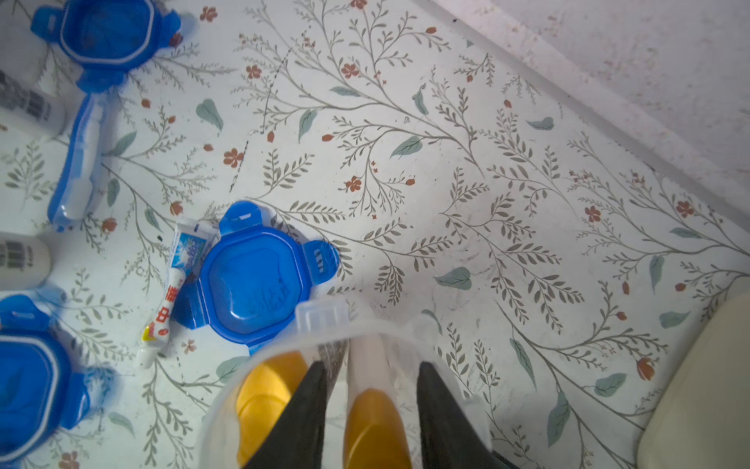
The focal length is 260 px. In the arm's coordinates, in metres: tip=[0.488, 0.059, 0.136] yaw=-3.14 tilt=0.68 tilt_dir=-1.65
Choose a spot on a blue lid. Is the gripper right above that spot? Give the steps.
Blue lid: pixel (261, 271)
Spot straight below the gripper: (362, 330)
Error right in the picture: about -0.084 m
Error up in the picture: about 0.043 m
Picture right, in the arm's axes = (cos(yaw), sin(yaw)) = (cos(-3.14), sin(-3.14)) = (-1.000, -0.002)
Picture up, in the arm's axes = (-sin(yaw), cos(yaw)) = (0.002, -1.000)
Move = error right * picture right + error up * picture up = -0.084 * (-1.000, -0.002) + 0.043 * (0.002, -1.000) = (0.084, -0.043) m
Goal = tip + move = (0.488, 0.059) + (0.084, -0.043) = (0.572, 0.016) m
Length of the move = sqrt(0.084^2 + (-0.043)^2) = 0.094 m
Lined up (within 0.02 m)? 0.094 >= 0.02, so no
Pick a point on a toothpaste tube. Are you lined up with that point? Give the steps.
Toothpaste tube: pixel (193, 233)
Spot straight below the gripper: (362, 330)
Error right in the picture: about -0.135 m
Error up in the picture: about 0.068 m
Picture right, in the arm's axes = (cos(yaw), sin(yaw)) = (cos(-3.14), sin(-3.14)) = (-1.000, -0.002)
Picture up, in the arm's axes = (-sin(yaw), cos(yaw)) = (0.002, -1.000)
Move = error right * picture right + error up * picture up = -0.135 * (-1.000, -0.002) + 0.068 * (0.002, -1.000) = (0.135, -0.068) m
Goal = tip + move = (0.488, 0.059) + (0.135, -0.068) = (0.623, -0.009) m
Length of the move = sqrt(0.135^2 + (-0.068)^2) = 0.151 m
Lined up (within 0.02 m)? 0.151 >= 0.02, so no
